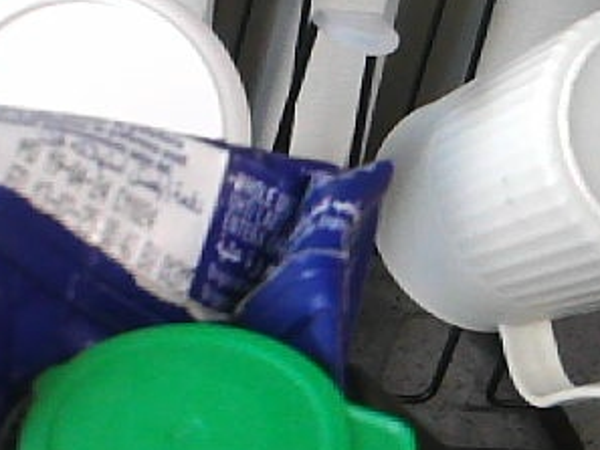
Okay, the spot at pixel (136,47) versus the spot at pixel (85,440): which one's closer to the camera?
spot at pixel (85,440)
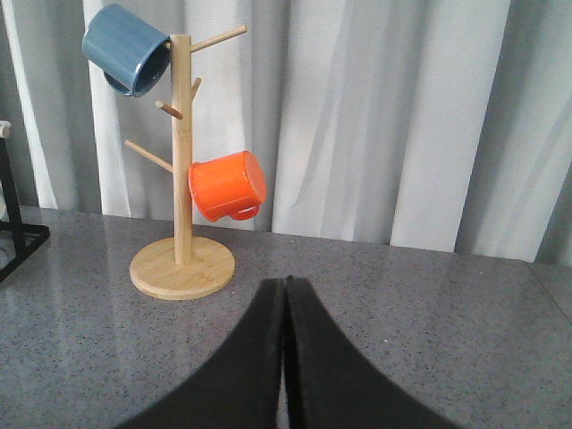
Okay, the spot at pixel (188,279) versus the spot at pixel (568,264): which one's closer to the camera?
spot at pixel (188,279)
